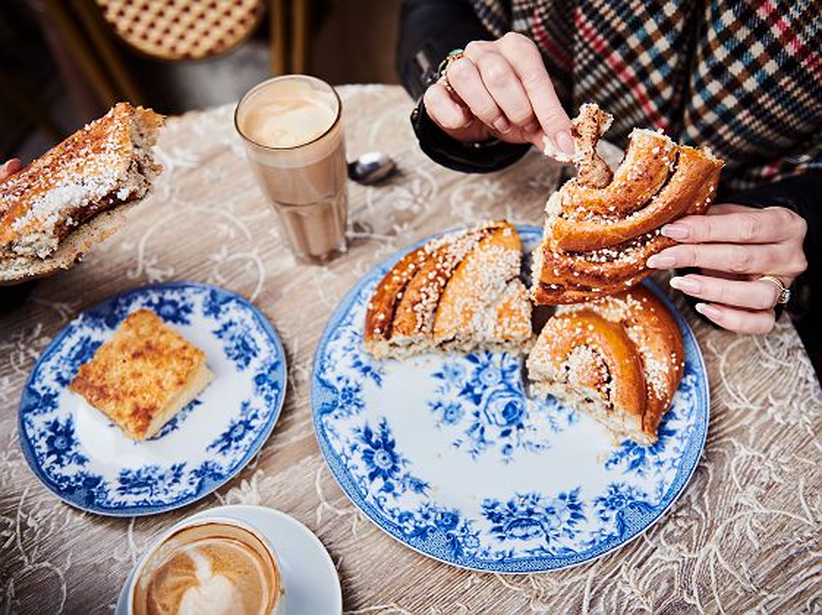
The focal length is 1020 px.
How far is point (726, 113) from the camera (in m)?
0.777
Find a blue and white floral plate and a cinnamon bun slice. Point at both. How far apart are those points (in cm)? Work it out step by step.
Blue and white floral plate: pixel (491, 453), depth ≈ 67.8 cm
Cinnamon bun slice: pixel (617, 211), depth ≈ 65.4 cm
Gap in the image plane ≈ 17.7 cm
Depth gap = 67.8 − 65.4 = 2.4 cm
Straight-line distance = √(gap in the image plane² + depth gap²) = √(17.7² + 2.4²) = 17.9 cm
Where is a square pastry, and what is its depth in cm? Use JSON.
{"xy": [142, 375], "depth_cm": 68.8}
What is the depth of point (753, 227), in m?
0.676
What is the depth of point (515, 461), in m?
0.674
